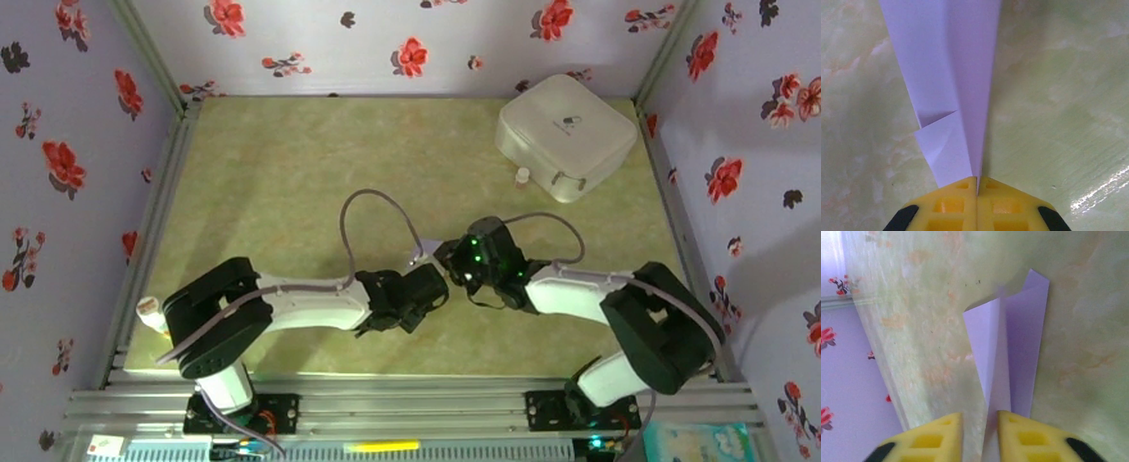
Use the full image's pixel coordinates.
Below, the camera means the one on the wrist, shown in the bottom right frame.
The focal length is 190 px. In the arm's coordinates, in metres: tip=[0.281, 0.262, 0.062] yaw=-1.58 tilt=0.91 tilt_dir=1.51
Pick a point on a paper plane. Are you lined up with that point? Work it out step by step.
Paper plane: pixel (1013, 351)
Going straight down, the gripper lands at: (1040, 383)
Error right in the image ~ -0.017 m
Error up in the image ~ 0.019 m
Image right, in the arm's axes = (cos(yaw), sin(yaw)) = (cos(-1.58), sin(-1.58)) = (-0.009, -1.000)
Image up, in the arm's axes = (-sin(yaw), cos(yaw)) = (1.000, -0.009)
Move = error right * image right + error up * image up = -0.017 * (-0.009, -1.000) + 0.019 * (1.000, -0.009) = (0.019, 0.017) m
New position = tip + move = (0.281, 0.262) + (0.019, 0.017) = (0.300, 0.279) m
Distance to move = sqrt(0.019**2 + 0.017**2) = 0.025 m
Lined up (within 0.02 m)? 0.025 >= 0.02, so no
